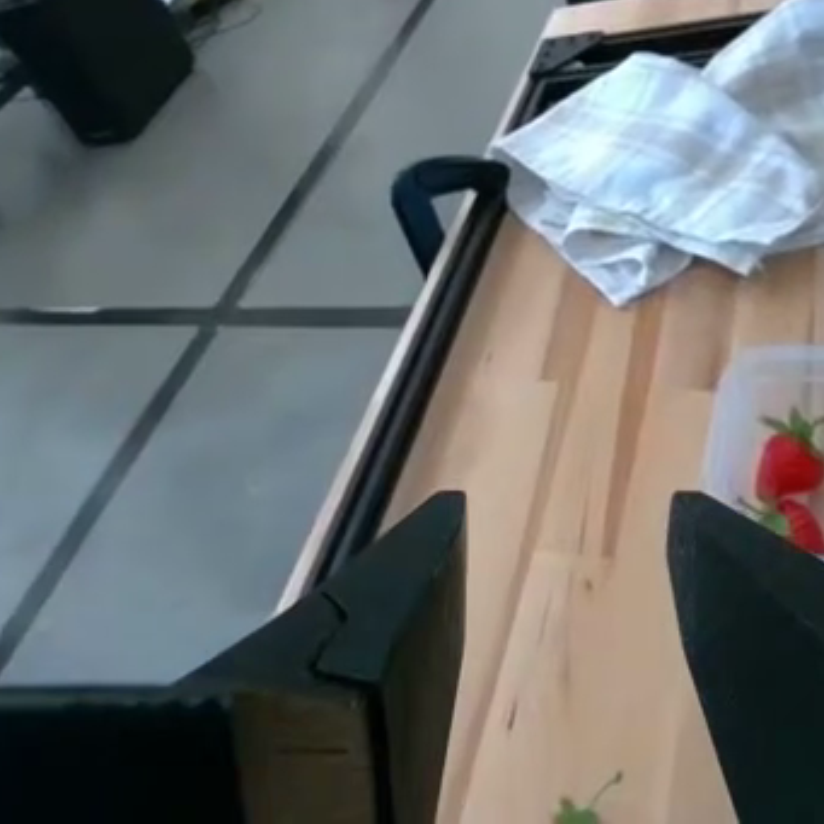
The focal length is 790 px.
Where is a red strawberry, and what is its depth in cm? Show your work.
Position in the image: (791, 465)
Endpoints: (788, 495), (800, 414)
Apparent span = sqrt((800 - 788)^2 + (495 - 414)^2) = 82 px
Physical span ≈ 4.1 cm
Distance from the camera = focal length * physical span / apparent span = 790 * 4.1 / 82 = 39.5 cm
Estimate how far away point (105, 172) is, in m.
3.03
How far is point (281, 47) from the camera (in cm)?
337.7
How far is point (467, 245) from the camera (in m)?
0.59
